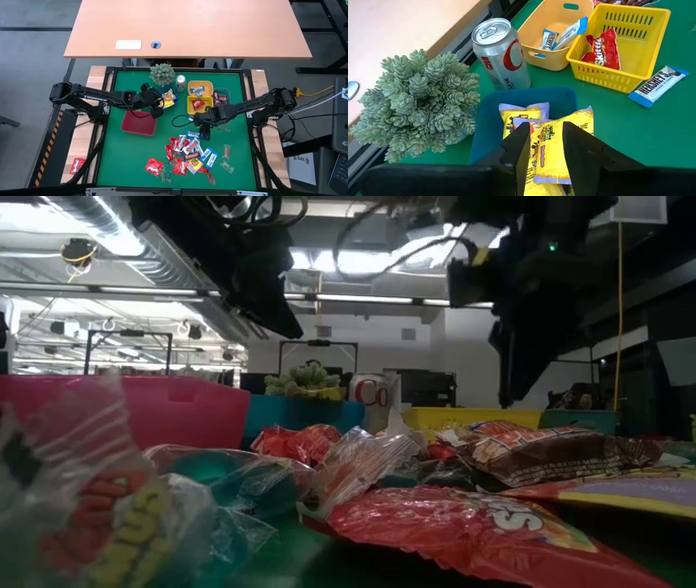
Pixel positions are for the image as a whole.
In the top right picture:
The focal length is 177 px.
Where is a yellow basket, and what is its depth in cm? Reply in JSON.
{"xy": [619, 49], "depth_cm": 32.2}
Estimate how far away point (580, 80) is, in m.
0.306
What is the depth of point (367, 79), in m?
0.401
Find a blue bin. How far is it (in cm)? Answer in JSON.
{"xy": [527, 103], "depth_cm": 25.5}
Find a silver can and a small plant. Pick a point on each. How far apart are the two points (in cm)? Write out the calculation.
Silver can: pixel (501, 54), depth ≈ 22.5 cm
Small plant: pixel (419, 103), depth ≈ 20.2 cm
Difference across the image ≈ 11.1 cm
Depth difference = 22.5 − 20.2 = 2.3 cm
Total distance = √(difference across the image² + depth difference²) = √(11.1² + 2.3²) = 11.3 cm
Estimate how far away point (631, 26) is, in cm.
31.4
